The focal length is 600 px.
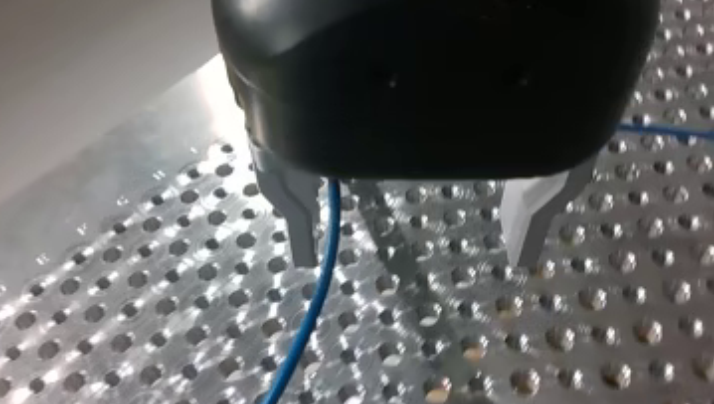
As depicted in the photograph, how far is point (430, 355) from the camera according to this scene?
7.99 inches

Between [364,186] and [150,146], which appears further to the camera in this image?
[150,146]

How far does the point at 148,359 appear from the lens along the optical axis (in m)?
0.22

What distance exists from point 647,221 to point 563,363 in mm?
70

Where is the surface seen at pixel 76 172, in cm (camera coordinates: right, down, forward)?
(-13.4, -1.4, 29.3)

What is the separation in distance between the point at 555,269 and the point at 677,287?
0.04 meters

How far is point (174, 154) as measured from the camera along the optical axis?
0.957 ft

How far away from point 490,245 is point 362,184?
62 millimetres

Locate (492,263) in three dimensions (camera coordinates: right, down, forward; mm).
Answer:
(50, 23, 223)

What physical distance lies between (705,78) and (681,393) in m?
0.16

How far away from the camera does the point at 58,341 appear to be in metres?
0.23

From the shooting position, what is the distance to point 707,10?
12.01 inches

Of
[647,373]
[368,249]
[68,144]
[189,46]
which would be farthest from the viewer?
[189,46]

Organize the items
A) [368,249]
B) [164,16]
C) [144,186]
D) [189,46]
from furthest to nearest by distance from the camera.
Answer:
[164,16] > [189,46] > [144,186] > [368,249]

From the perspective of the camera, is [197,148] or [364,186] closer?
[364,186]

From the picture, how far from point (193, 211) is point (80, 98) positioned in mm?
120

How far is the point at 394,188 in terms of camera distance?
25.6cm

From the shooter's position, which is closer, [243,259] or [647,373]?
[647,373]

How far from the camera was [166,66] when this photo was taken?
13.48 inches

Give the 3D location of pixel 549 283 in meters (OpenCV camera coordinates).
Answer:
(0.069, 0.029, 0.214)

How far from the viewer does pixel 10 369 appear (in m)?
0.22

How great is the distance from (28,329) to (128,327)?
0.135 feet

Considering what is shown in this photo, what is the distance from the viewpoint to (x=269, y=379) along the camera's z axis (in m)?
0.21
